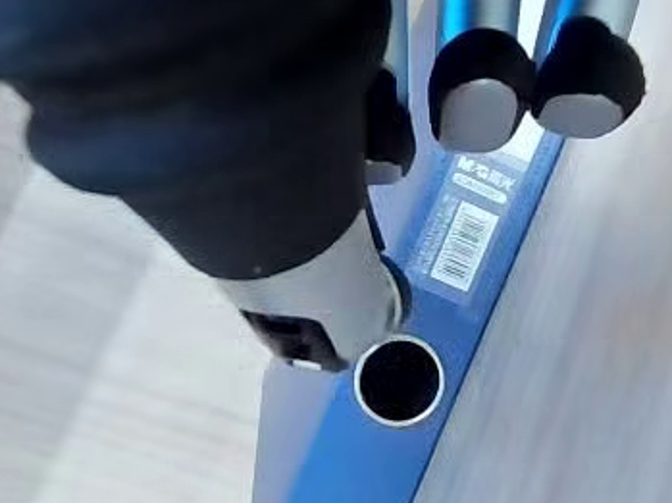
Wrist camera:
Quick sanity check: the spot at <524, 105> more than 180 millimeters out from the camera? no
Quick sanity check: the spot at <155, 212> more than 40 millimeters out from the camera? yes
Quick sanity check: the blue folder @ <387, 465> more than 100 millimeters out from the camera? yes
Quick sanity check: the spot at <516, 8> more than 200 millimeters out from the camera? no
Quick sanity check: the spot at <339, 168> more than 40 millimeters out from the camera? yes
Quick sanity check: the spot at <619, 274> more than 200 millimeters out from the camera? no
